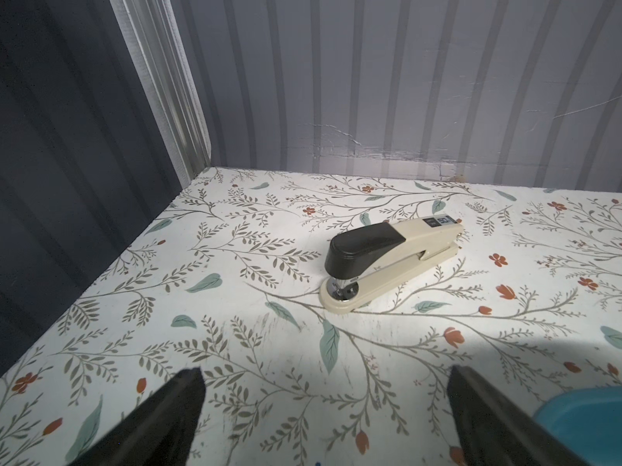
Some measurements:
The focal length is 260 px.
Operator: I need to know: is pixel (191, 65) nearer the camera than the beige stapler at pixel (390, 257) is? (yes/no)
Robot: no
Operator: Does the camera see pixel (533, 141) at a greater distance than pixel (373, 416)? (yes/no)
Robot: yes
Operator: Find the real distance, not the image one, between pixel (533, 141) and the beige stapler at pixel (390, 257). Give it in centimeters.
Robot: 32.8
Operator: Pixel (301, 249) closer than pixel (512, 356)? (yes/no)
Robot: no
